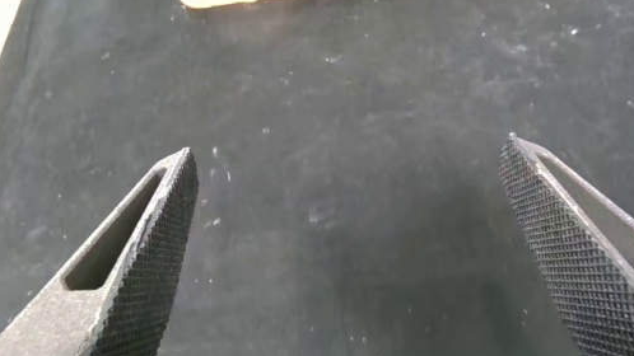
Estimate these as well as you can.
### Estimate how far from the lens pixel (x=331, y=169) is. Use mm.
I'd say 299 millimeters.

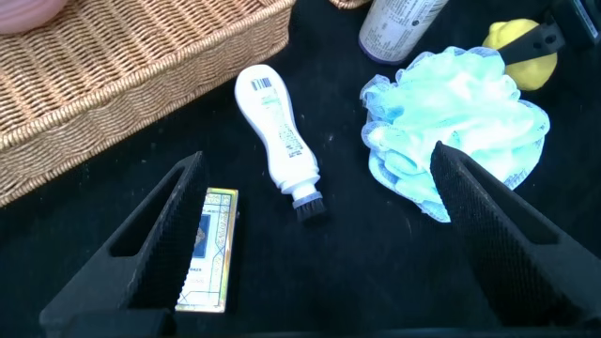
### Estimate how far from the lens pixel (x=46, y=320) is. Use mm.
I'd say 59 millimeters.

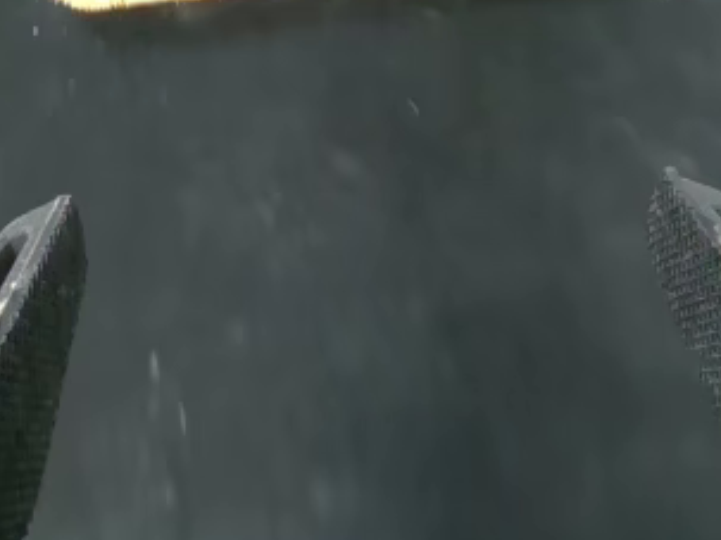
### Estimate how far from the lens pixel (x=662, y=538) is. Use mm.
I'd say 346 millimeters.

